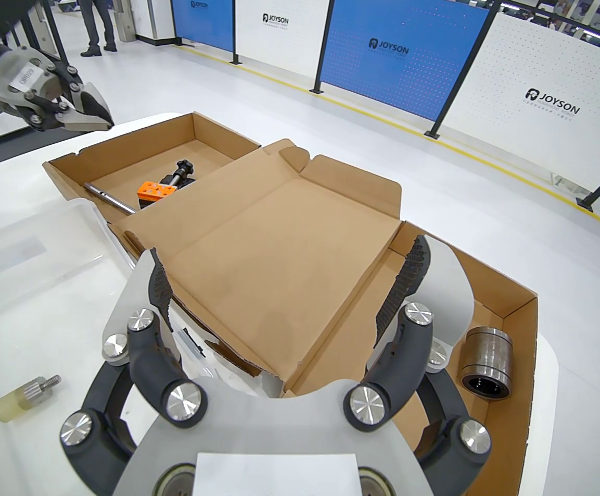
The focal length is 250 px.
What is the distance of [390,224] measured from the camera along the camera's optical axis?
0.40 metres

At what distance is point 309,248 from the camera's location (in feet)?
1.15

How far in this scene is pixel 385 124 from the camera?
2469 mm

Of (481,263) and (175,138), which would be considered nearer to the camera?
(481,263)

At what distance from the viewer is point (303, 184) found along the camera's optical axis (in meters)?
0.46

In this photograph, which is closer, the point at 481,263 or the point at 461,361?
the point at 461,361

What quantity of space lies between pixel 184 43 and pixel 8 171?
4.51m

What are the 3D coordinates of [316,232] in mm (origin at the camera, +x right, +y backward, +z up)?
(18, -373, 20)

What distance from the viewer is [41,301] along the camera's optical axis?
0.30 m

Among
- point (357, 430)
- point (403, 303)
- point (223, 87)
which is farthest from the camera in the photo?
point (223, 87)

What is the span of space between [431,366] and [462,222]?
1890 millimetres

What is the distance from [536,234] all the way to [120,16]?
226.62 inches

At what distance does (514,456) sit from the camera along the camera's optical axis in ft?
0.77

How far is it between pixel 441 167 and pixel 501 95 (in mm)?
829

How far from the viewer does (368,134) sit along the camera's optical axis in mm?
2277

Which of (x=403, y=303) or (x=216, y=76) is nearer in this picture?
(x=403, y=303)

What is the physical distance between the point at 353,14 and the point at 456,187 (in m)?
1.89

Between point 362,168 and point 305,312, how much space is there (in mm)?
1819

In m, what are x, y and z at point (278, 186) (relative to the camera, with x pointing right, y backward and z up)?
(-0.047, -0.447, 0.106)

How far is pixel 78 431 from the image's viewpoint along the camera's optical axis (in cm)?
5.9

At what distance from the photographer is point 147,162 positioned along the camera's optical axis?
506 millimetres

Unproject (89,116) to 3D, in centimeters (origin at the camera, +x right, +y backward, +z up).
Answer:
(-24.7, -26.5, 15.2)

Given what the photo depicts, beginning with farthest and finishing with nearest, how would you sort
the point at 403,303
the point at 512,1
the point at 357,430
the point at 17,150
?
1. the point at 512,1
2. the point at 17,150
3. the point at 403,303
4. the point at 357,430
